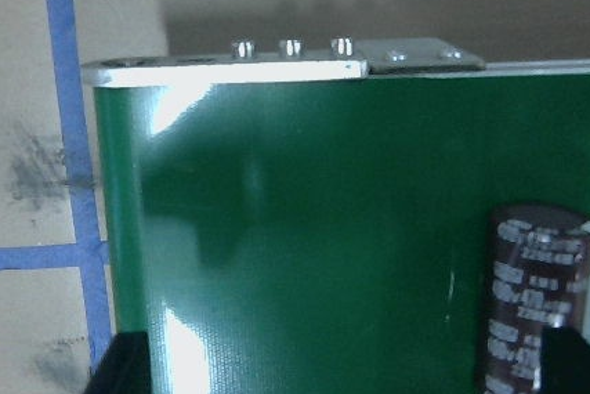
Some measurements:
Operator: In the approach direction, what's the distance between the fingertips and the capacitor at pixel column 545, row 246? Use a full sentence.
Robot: For the fingertips to be even with the capacitor at pixel column 545, row 246, the arm must advance 3.1 centimeters.
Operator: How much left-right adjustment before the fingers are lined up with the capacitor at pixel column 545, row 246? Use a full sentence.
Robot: The side offset from the fingertips to the capacitor at pixel column 545, row 246 works out to 6.3 centimeters to the right.
